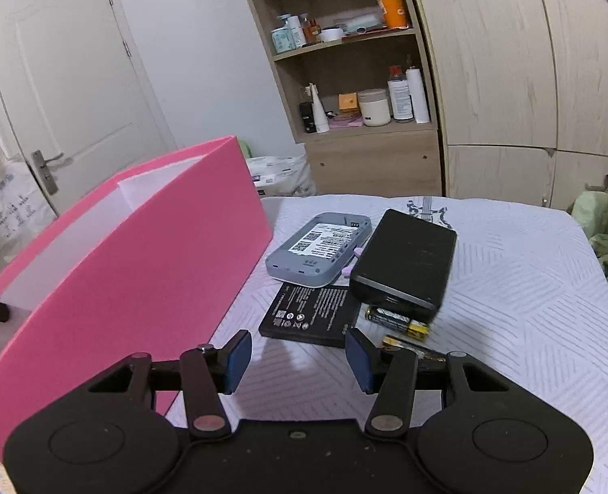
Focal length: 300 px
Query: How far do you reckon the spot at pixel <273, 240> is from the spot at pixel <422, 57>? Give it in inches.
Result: Roughly 30.3 in.
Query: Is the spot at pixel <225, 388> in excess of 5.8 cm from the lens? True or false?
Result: True.
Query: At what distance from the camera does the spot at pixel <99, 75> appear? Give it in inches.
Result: Maybe 39.7 in.
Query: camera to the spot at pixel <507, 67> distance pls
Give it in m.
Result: Roughly 0.560 m.
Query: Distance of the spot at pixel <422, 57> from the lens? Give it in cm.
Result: 69.2 cm, roughly.
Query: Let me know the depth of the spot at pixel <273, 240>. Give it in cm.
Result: Around 29.0 cm.
